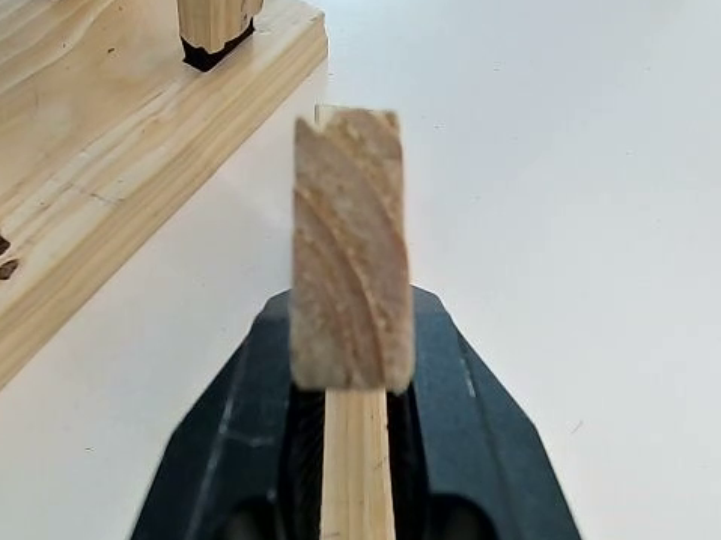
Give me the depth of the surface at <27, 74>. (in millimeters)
181 millimeters
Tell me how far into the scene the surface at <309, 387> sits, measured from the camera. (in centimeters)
6.4 centimeters
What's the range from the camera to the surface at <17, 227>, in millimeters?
147 millimeters
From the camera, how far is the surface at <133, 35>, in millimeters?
197 millimeters
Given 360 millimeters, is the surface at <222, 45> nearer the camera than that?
yes
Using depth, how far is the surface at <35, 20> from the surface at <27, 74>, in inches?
1.4 inches
